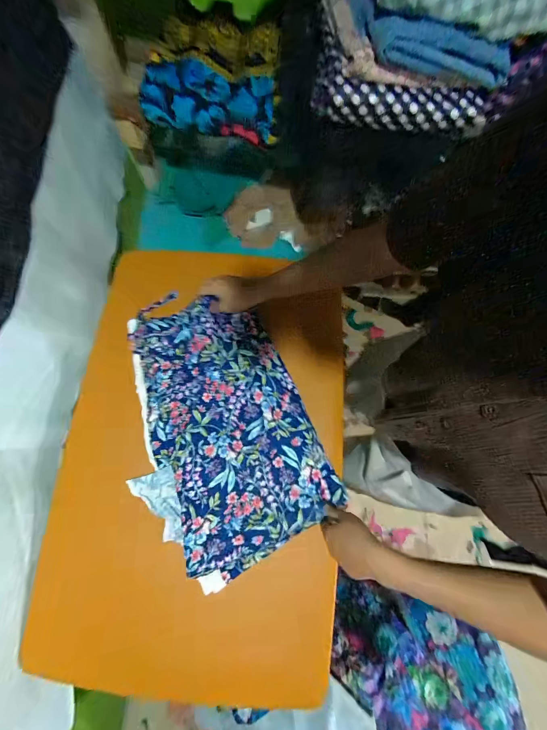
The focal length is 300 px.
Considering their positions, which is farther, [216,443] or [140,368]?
[140,368]

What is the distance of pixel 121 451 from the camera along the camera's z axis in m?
0.871

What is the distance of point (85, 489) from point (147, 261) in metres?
0.623

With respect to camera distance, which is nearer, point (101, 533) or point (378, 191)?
point (378, 191)

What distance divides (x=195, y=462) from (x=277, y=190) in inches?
26.87

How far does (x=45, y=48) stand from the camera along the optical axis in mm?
476

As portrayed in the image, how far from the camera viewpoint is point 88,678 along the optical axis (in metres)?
0.461

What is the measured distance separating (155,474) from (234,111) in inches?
24.78

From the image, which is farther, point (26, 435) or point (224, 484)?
point (26, 435)

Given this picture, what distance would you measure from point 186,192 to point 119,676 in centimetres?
97.7

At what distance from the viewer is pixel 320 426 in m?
0.709

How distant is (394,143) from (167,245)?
0.610 meters

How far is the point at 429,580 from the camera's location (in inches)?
13.53

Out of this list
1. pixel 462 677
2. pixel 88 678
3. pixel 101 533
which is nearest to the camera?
pixel 88 678

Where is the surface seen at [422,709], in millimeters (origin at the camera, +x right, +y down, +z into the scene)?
(272, 626, 544)

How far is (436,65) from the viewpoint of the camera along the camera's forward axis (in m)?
0.394

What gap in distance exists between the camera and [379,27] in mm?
360

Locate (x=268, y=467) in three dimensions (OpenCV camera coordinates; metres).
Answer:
(-0.008, 0.167, 0.489)

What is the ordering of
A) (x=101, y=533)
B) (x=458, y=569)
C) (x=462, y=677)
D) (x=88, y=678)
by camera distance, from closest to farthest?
(x=458, y=569), (x=88, y=678), (x=462, y=677), (x=101, y=533)

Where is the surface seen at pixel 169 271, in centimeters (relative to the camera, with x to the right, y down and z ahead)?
(-28.1, -25.3, 80.9)

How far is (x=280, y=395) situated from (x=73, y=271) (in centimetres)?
51.5

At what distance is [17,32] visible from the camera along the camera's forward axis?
45.0 centimetres

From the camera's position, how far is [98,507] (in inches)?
31.20
